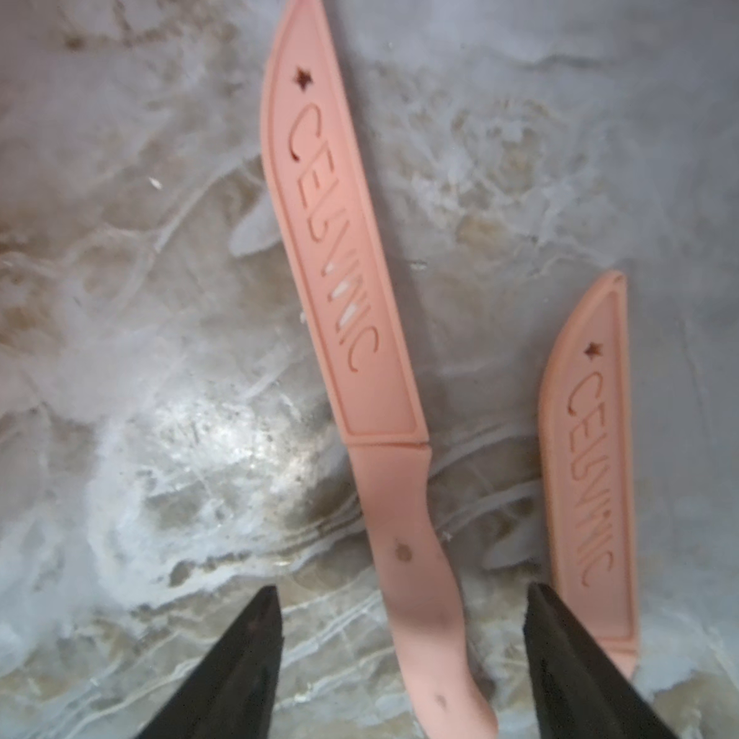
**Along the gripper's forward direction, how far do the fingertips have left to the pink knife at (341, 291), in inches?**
1.0 in

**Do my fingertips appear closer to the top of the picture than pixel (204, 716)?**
Yes

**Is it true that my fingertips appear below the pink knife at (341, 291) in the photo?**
Yes

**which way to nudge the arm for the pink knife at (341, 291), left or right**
Left

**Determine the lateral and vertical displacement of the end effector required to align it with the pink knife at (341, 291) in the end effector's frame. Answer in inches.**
0.6 in to the left, 2.4 in up

